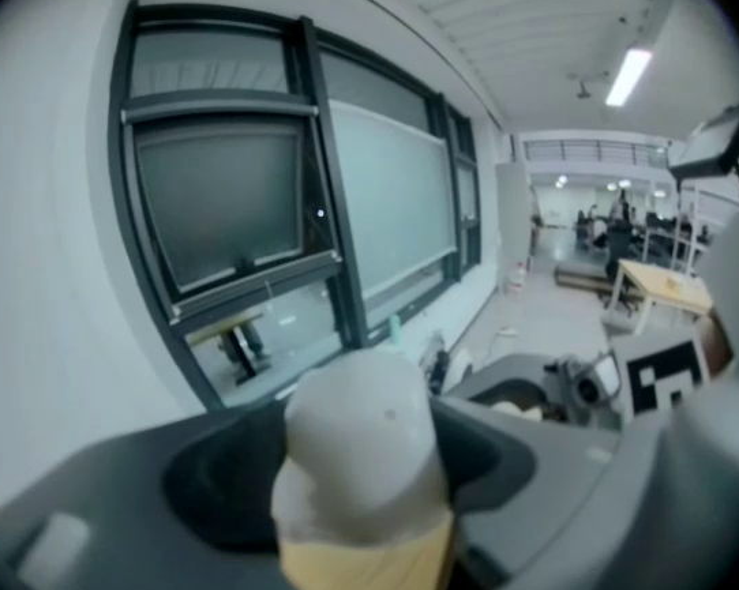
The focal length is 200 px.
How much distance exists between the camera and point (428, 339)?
57.98 inches

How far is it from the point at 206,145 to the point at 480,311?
111.36 inches

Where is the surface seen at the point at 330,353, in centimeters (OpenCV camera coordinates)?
(-26.7, 40.9, 138.1)

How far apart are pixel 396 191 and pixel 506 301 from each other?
2.09 m

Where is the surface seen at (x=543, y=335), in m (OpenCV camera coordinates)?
(1.808, 0.411, 1.791)

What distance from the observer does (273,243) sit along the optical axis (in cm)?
113.9

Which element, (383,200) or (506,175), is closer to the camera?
(383,200)

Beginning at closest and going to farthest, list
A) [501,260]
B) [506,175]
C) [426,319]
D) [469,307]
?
[426,319]
[469,307]
[506,175]
[501,260]

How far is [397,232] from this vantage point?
1561 millimetres

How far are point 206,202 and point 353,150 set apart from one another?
91.3 centimetres

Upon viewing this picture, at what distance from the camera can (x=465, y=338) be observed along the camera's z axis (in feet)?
6.48

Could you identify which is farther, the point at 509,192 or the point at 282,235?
the point at 509,192

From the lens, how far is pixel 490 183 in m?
2.53

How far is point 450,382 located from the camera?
3.918 feet

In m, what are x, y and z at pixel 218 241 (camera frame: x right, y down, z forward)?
(-0.773, -0.281, 0.894)

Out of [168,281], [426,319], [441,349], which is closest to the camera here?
[168,281]

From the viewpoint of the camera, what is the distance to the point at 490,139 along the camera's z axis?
229.4cm

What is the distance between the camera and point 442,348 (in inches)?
54.68

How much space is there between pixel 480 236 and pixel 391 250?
2.09 meters

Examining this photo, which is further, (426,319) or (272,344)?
(272,344)

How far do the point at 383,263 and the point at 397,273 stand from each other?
0.602 feet

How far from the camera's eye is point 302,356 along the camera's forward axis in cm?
141.0

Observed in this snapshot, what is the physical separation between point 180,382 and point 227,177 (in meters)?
0.91
